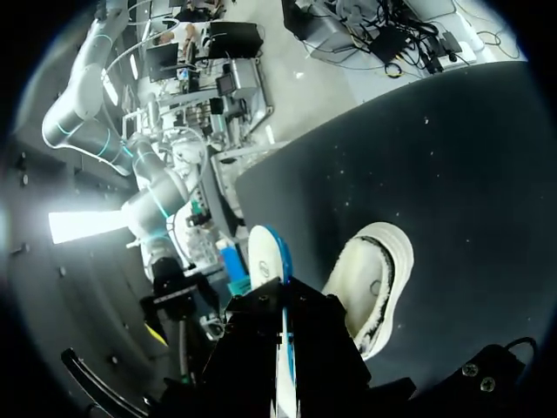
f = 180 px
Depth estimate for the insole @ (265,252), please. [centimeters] 12.8cm
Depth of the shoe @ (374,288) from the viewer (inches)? 8.3in
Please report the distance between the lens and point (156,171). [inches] 14.6in
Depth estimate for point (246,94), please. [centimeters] 157.5cm
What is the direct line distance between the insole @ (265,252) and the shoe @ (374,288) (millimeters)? 174mm
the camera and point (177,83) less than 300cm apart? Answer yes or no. No
